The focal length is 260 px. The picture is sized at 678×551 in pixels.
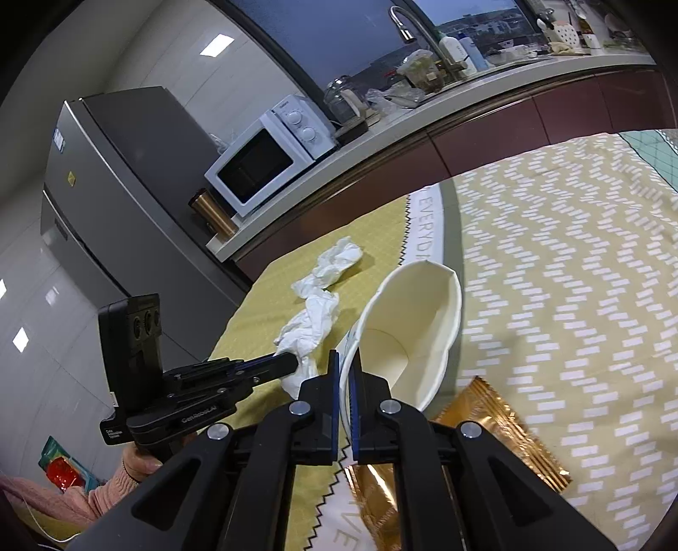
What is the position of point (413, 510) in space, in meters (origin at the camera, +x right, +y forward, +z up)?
(0.015, 0.038, -0.045)

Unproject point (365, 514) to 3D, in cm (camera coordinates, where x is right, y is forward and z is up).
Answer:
(1.3, 10.1, -11.7)

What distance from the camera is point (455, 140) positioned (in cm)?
51.6

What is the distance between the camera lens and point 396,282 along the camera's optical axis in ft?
0.390

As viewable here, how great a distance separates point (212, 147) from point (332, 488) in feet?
4.488

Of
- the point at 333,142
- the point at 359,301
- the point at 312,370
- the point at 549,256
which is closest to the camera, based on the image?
the point at 549,256

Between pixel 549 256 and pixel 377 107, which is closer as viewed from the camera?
pixel 549 256

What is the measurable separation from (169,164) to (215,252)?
1.424 feet

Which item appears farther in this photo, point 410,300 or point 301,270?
point 301,270

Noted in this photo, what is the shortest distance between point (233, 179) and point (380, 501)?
3.308ft

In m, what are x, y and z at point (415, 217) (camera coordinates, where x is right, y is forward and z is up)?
(0.097, 0.316, 0.098)

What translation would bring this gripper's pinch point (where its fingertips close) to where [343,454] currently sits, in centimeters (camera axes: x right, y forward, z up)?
(0.1, 2.9, -7.7)

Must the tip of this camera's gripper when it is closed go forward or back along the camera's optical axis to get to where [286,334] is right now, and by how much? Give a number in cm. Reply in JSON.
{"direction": "forward", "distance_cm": 9.4}

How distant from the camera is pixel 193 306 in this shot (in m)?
0.866

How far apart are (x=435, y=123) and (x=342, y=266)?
0.484 m

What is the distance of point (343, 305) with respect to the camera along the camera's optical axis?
0.287 meters

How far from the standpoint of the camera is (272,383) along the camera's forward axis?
0.265 meters

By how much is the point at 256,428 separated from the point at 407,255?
24.5 centimetres

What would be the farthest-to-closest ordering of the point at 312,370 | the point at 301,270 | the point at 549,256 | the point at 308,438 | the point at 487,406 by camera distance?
the point at 301,270, the point at 312,370, the point at 549,256, the point at 487,406, the point at 308,438

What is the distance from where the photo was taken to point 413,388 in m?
0.124

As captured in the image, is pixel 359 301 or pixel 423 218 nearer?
pixel 359 301

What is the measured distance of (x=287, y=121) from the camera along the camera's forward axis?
2.277 feet

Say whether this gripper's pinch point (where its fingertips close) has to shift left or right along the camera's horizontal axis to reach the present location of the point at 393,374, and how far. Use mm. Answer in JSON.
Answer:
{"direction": "right", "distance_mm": 29}

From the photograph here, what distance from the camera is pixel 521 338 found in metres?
0.136

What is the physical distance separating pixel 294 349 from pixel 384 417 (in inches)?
5.96

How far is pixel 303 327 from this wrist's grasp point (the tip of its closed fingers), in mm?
99

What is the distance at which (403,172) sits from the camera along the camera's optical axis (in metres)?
0.597
